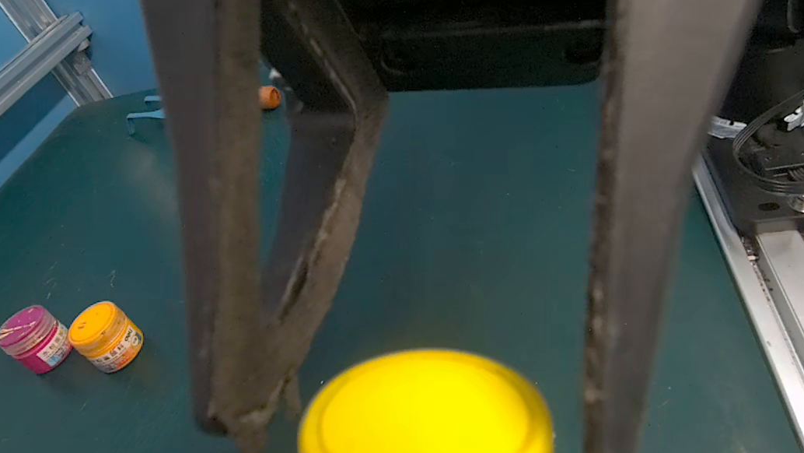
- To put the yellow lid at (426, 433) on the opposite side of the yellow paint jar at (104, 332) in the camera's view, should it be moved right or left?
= left
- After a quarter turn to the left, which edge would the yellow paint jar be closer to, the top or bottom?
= bottom
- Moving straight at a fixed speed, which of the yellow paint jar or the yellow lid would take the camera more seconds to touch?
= the yellow paint jar
